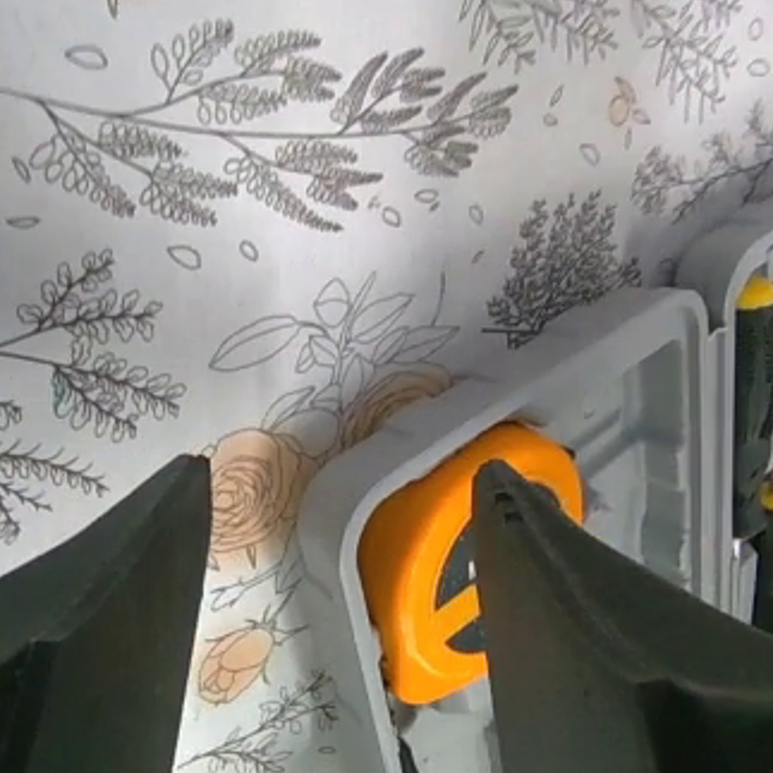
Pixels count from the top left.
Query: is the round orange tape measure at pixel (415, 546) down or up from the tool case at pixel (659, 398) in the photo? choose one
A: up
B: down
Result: B
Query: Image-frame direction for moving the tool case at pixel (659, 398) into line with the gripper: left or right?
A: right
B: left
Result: B
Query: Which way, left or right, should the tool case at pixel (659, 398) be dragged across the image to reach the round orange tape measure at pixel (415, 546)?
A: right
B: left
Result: B
